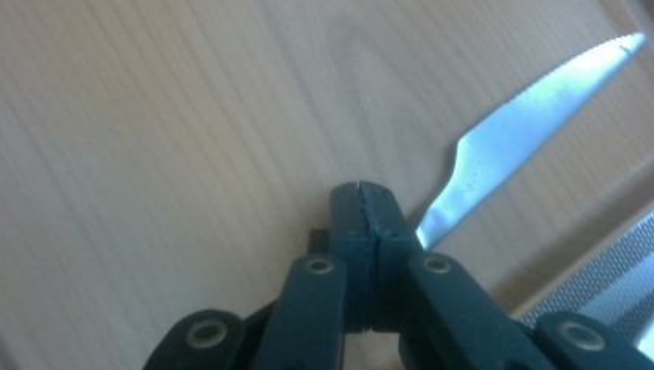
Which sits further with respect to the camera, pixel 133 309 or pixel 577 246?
pixel 577 246

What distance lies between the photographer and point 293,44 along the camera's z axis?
119 mm

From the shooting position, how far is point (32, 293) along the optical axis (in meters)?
0.100

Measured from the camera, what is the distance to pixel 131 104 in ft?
0.358

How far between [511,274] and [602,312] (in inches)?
1.59

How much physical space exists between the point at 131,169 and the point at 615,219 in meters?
0.175

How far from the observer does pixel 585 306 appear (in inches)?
4.99

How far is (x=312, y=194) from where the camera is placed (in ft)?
0.379

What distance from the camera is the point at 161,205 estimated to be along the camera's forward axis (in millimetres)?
108

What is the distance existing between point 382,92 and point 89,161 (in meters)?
0.099

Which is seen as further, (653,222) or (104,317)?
(653,222)

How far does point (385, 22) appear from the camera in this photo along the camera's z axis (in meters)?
0.126

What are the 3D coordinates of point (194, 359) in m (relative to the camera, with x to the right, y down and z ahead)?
(-0.019, 0.025, 0.049)

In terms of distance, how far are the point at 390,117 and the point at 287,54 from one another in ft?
0.138

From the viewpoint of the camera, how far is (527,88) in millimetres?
132

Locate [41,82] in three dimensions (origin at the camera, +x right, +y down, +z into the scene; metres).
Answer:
(-0.089, -0.032, 0.106)

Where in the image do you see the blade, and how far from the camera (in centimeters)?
(538, 107), 13.1 centimeters
